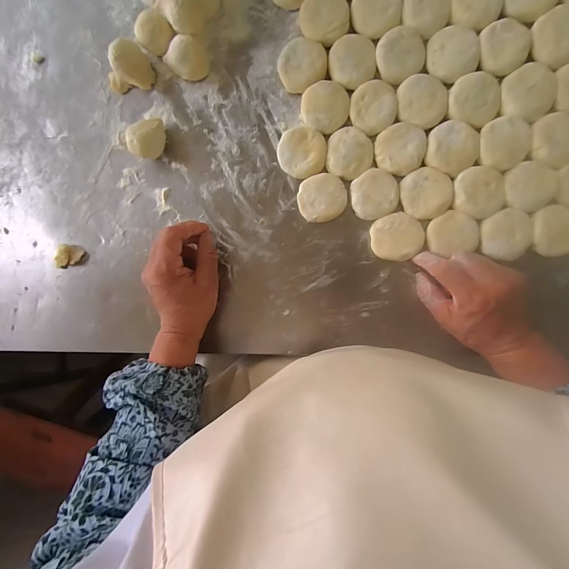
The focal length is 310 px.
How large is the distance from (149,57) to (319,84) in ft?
0.699

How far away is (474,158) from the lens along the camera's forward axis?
34.8cm

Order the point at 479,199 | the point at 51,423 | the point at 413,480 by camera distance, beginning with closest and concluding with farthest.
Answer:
the point at 413,480
the point at 479,199
the point at 51,423

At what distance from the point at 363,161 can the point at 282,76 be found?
13.9 centimetres

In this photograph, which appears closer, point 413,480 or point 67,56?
point 413,480

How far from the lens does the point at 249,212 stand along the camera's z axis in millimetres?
388

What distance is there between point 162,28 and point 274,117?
0.511 ft

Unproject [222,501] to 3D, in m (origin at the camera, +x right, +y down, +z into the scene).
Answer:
(-0.034, 0.118, 0.166)

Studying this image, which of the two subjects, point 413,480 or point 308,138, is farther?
point 308,138

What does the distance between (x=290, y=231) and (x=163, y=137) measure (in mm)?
197

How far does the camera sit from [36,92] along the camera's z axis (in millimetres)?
396

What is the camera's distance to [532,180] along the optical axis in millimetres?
344

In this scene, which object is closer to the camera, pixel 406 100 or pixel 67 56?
pixel 406 100

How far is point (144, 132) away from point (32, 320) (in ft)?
1.002

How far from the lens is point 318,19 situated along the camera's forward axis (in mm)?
350

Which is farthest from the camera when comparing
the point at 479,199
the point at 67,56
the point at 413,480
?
the point at 67,56

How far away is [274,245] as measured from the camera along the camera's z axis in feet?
1.277

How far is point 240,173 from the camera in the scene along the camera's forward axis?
38.6 cm

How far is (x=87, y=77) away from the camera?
0.391 metres

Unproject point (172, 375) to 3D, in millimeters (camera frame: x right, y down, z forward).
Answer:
(-119, 97, 325)

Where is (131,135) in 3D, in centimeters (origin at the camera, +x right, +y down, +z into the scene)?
(-17.7, -17.4, 35.5)

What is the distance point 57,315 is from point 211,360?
0.221 m

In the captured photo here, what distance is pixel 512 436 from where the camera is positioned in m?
0.171
